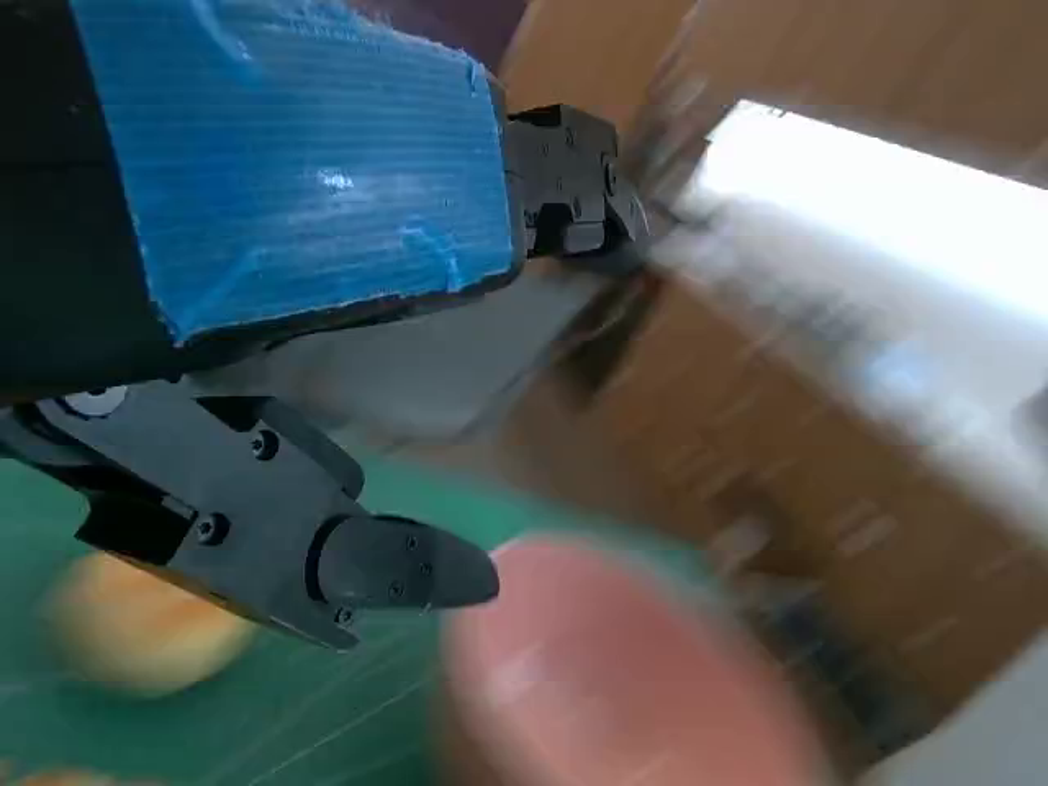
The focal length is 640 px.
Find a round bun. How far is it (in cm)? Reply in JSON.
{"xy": [140, 614], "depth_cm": 28.7}
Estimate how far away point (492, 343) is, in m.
1.064
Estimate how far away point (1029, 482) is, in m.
1.586
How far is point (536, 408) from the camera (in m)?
2.528
